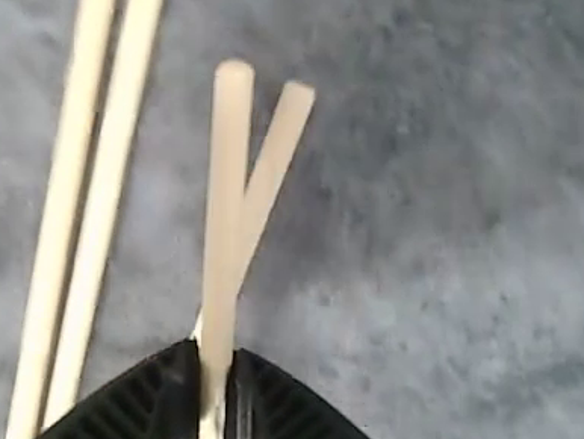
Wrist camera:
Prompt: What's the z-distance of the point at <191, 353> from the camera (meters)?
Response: Along the camera's viewing axis, the point at <191, 353> is 0.125 meters out.

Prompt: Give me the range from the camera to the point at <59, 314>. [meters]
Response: The camera is separated from the point at <59, 314> by 0.140 meters.

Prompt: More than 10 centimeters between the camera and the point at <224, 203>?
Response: yes

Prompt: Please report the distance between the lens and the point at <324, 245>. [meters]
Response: Measured from the camera, the point at <324, 245> is 0.139 meters away.

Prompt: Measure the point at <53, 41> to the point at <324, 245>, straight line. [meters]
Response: The real-world distance between the point at <53, 41> and the point at <324, 245> is approximately 0.065 meters.

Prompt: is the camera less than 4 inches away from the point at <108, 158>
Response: no

